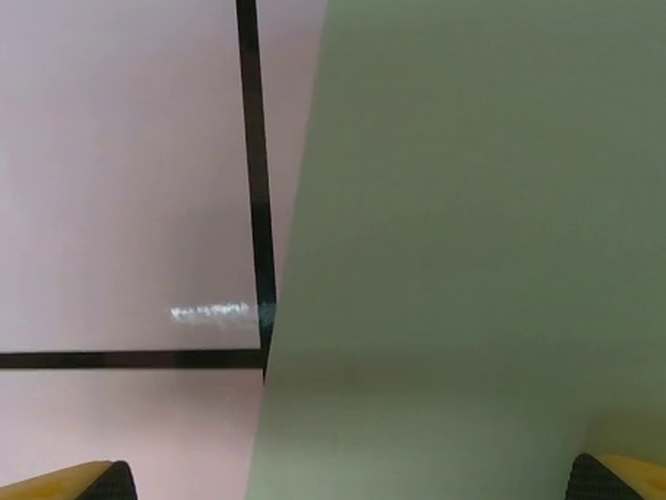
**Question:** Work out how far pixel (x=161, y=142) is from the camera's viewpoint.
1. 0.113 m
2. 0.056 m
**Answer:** 1.

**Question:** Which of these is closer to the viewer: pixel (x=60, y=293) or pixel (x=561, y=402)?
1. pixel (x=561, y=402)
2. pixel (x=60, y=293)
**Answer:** 1.

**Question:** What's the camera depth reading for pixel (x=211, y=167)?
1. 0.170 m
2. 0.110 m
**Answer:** 2.

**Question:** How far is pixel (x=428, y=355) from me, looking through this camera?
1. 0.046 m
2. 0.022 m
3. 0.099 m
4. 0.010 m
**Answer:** 3.

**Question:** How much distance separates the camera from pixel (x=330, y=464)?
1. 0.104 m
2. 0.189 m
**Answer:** 1.

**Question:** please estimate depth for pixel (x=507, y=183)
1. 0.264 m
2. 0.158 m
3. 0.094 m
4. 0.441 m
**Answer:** 3.

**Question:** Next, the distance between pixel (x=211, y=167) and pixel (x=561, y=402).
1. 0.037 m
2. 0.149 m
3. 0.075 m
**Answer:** 3.

